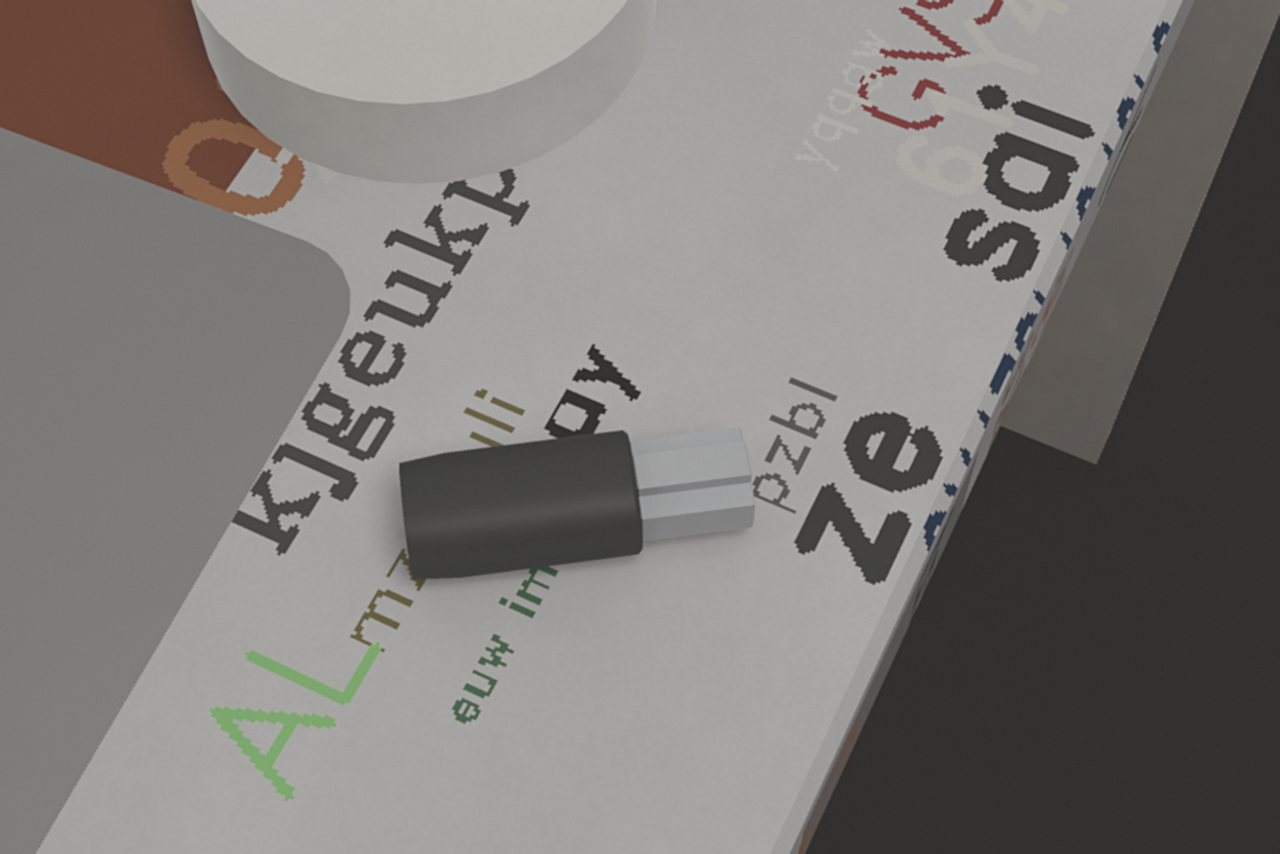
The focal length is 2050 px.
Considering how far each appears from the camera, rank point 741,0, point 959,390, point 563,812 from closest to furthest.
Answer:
point 563,812
point 959,390
point 741,0

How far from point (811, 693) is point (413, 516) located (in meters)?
0.056

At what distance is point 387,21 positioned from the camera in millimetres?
294

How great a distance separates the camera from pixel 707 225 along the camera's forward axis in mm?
299

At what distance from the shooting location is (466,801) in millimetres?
258

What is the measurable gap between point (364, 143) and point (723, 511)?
0.256 ft

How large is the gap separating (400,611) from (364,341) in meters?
0.042

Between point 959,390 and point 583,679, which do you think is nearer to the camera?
point 583,679

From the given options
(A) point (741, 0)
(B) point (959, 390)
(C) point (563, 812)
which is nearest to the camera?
(C) point (563, 812)

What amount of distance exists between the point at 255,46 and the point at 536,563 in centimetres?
8.6

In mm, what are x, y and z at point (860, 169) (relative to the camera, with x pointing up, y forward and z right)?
(38, 304, 33)

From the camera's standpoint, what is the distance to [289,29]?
0.293m

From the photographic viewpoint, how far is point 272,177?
0.304 m

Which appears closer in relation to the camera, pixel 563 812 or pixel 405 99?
pixel 563 812

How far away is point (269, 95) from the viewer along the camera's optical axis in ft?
0.970

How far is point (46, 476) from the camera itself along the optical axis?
28.0cm

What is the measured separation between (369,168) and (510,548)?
0.070m

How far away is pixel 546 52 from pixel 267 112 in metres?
0.043

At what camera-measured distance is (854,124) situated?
12.13 inches

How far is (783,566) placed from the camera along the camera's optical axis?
0.895 feet

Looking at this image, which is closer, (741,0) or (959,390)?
(959,390)

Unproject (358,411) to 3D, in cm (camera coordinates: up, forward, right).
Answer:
(0.2, 28.5, -3.9)

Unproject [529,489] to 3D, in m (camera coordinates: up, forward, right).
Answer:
(-0.008, 0.263, -0.014)
